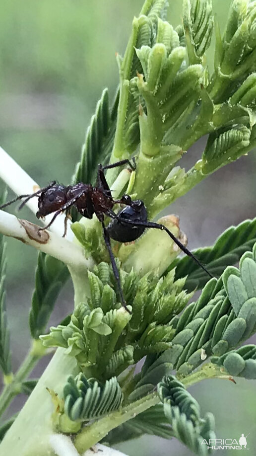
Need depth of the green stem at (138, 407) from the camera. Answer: The camera is separated from the green stem at (138, 407) by 4.6 cm.
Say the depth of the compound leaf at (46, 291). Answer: From the viewpoint of this photo, the compound leaf at (46, 291) is 6.1 cm away.
